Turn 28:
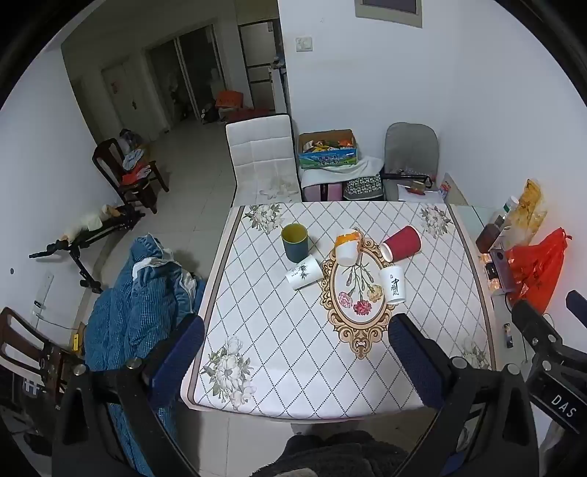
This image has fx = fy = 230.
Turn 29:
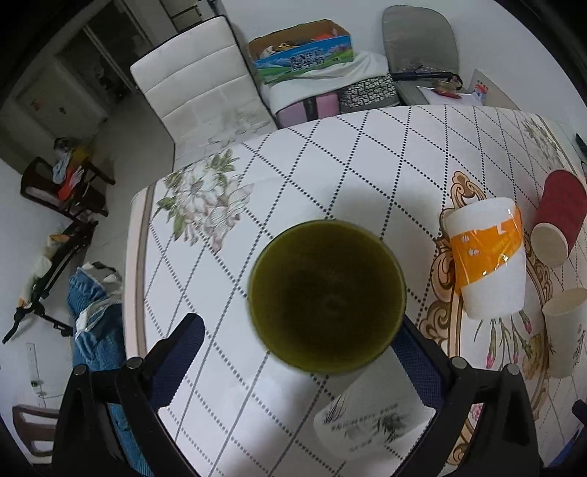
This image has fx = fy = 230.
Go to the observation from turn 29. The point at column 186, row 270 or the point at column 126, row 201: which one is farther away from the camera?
Of the point at column 186, row 270 and the point at column 126, row 201, the one sitting further away is the point at column 126, row 201.
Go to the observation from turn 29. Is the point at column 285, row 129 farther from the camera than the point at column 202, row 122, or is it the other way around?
Of the point at column 285, row 129 and the point at column 202, row 122, the more distant from the viewpoint is the point at column 202, row 122.
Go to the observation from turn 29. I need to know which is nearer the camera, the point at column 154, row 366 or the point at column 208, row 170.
Out of the point at column 154, row 366 and the point at column 208, row 170, closest to the camera is the point at column 154, row 366.
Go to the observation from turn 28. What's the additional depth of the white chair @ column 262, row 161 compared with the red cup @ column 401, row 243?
The white chair @ column 262, row 161 is more remote from the camera than the red cup @ column 401, row 243 by 28.0 inches.
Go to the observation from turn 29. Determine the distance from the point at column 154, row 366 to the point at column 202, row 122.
Between the point at column 154, row 366 and the point at column 202, row 122, the distance is 35.5 inches.
